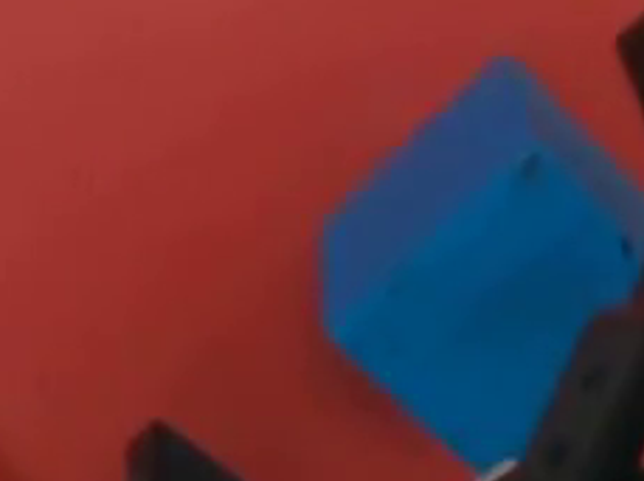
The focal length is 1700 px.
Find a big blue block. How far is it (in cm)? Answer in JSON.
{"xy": [468, 265], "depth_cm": 29.0}
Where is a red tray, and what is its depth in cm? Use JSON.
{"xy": [32, 66], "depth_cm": 33.3}
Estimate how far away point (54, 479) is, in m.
0.382
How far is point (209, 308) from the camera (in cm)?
35.8
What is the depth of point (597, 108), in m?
0.330
